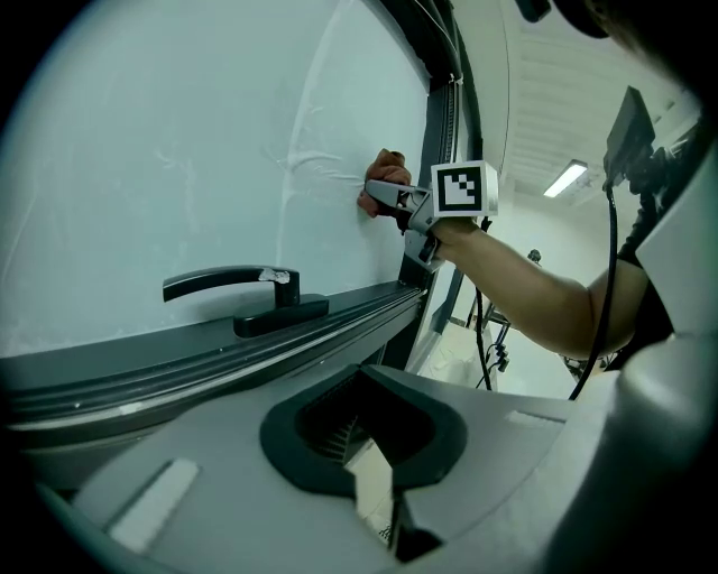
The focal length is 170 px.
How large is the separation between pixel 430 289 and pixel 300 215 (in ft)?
1.476

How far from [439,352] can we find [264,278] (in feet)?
7.267

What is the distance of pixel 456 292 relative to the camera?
211.1 centimetres

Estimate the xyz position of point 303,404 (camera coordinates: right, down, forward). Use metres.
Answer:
(-0.025, 0.053, 0.064)

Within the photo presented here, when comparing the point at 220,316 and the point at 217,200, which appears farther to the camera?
the point at 220,316

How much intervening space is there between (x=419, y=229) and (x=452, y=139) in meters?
0.427

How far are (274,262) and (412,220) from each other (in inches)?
7.49

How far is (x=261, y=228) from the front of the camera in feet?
0.557

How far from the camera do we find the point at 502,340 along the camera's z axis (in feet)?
3.351

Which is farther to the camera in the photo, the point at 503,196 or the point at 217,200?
the point at 503,196

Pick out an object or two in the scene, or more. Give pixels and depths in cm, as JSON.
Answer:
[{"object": "black lever handle", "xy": [223, 277], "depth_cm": 11.6}]

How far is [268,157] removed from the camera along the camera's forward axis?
0.480 feet

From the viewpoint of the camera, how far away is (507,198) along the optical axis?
2.354 metres

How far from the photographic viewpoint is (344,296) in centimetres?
30.6

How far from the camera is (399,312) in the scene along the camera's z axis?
398mm

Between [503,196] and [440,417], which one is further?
[503,196]

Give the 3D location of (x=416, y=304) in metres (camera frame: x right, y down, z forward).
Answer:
(0.174, 0.059, 0.505)

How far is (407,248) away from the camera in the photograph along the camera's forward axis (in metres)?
0.270
